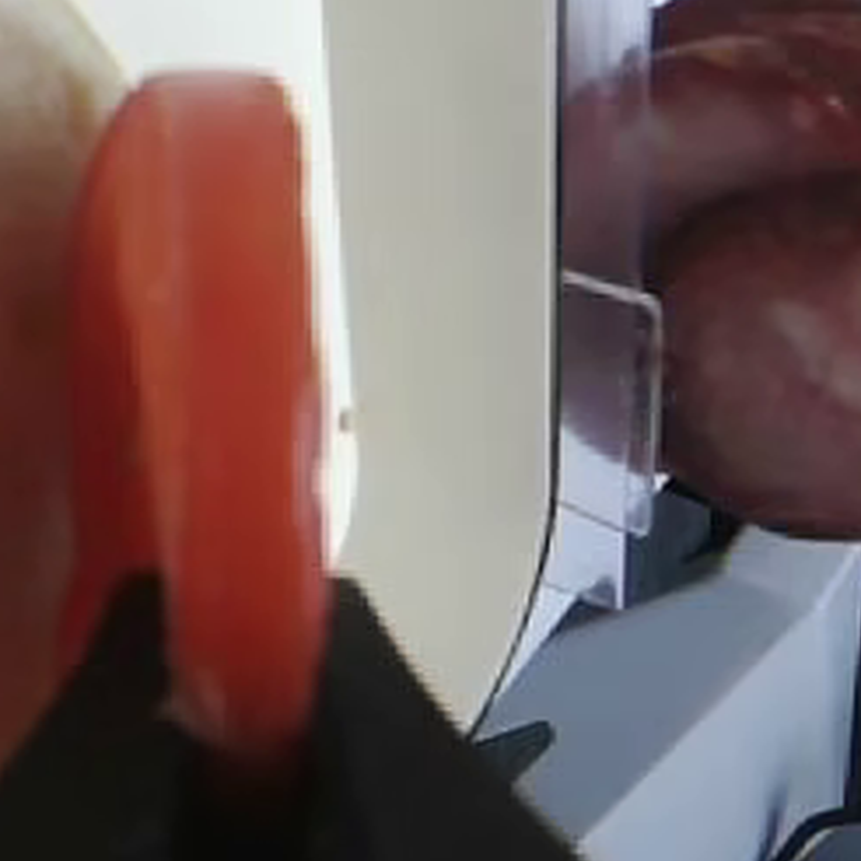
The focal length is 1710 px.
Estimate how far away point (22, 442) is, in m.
0.139
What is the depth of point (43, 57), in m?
0.129
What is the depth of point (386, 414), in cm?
21.8
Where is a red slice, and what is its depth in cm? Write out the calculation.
Position in the image: (194, 281)
Edge pixels: (192, 731), (211, 73)
Span in the image = sqrt((211 - 192)**2 + (731 - 73)**2) = 658 px
Actual span ~ 3.8 cm
Depth = focal length * actual span / span in the image = 1710 * 3.8 / 658 = 9.9 cm
